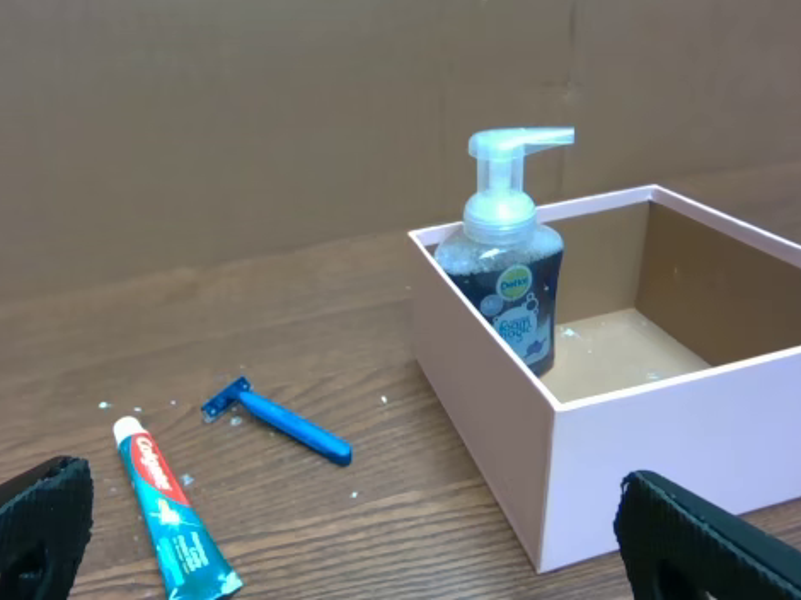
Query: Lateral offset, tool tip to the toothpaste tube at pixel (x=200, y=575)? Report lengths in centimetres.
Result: Looks like 7.3 cm to the left.
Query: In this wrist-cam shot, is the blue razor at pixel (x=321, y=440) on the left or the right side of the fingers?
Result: From what I can see, left.
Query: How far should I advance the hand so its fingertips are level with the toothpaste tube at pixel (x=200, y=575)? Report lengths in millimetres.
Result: 109 mm forward.
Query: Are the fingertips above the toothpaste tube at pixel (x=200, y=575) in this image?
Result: Yes.
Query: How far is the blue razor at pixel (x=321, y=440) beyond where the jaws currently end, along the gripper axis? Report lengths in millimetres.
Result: 193 mm.
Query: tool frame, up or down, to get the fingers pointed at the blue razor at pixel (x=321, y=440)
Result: Shift down.
